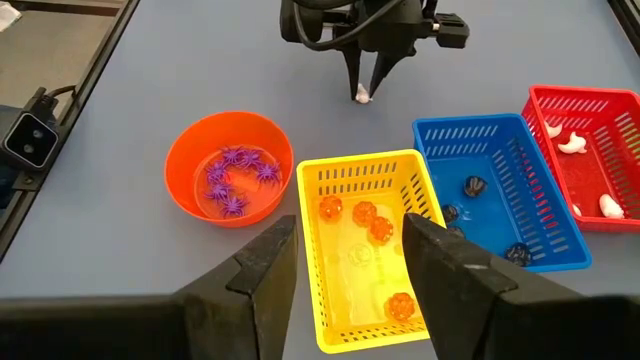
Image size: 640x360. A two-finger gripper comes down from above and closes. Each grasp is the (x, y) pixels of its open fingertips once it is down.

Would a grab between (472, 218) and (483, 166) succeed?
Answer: No

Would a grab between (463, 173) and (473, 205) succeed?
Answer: Yes

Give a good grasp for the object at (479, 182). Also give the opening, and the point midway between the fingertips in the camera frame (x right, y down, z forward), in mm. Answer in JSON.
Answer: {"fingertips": [[466, 172], [478, 205]], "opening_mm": 38, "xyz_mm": [161, 8, 337]}

